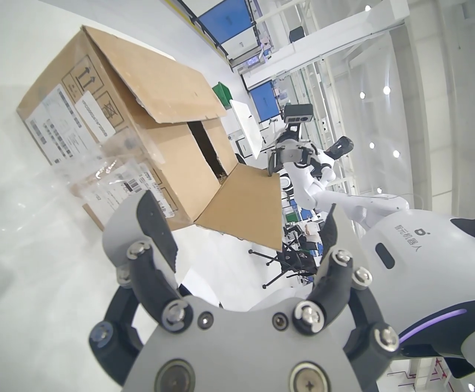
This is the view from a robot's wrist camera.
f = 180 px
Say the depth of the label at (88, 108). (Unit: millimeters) Its depth is about 183 mm.
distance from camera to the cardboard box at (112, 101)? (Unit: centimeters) Around 17.7 cm.
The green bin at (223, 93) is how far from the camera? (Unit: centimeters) 188.4 cm from the camera.
